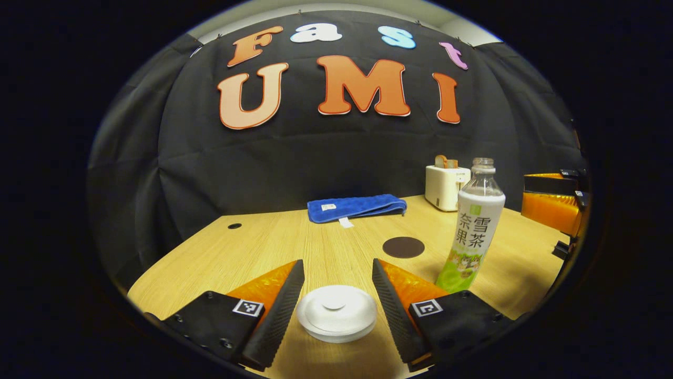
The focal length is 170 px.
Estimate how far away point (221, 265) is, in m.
0.290
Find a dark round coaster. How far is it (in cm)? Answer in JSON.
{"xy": [403, 247], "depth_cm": 33.9}
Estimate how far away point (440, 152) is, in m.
0.560
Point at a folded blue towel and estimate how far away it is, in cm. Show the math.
Position in the image: (356, 207)
Opposite edges: (308, 212), (406, 202)
Apparent span = √((406 - 308)² + (212 - 202)²) = 99 px
Physical span ≈ 34.7 cm
Distance = focal length × physical span / apparent span = 170 × 34.7 / 99 = 59.6 cm
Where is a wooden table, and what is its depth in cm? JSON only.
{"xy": [263, 247], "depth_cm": 39.2}
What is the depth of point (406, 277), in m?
0.101
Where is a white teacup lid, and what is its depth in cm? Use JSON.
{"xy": [336, 313], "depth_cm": 12.4}
